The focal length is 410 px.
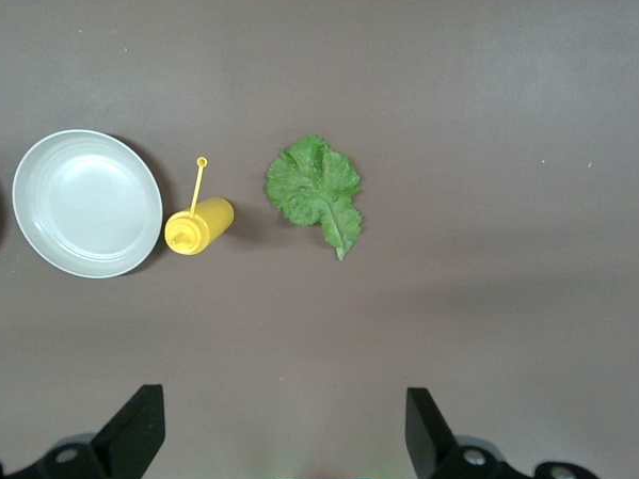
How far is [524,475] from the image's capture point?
10.4 cm

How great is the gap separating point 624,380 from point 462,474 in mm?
720

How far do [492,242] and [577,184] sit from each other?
0.457ft

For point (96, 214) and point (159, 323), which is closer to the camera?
point (96, 214)

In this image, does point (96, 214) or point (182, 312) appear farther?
point (182, 312)

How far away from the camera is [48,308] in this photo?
23.73 inches

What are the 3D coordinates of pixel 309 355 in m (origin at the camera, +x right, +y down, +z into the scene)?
(-0.015, 0.177, 0.624)

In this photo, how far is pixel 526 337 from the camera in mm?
622

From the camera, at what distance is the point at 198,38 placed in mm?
524

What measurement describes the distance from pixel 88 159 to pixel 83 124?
4.6 centimetres

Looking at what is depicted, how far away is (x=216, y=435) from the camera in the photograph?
2.147 feet

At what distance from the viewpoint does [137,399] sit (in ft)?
0.439

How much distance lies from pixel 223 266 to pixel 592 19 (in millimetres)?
582

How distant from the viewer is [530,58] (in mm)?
535

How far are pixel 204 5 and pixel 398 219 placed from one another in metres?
0.372

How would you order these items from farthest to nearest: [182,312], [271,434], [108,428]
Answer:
[271,434]
[182,312]
[108,428]

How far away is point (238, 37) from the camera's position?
52.5 centimetres

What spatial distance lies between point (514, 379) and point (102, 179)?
0.674 metres

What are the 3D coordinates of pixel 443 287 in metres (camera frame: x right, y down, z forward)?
(0.181, 0.070, 0.603)

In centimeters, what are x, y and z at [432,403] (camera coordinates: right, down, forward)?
(3.7, 5.4, 13.3)

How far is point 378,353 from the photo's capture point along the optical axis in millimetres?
625

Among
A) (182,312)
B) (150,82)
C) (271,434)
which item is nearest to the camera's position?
(150,82)
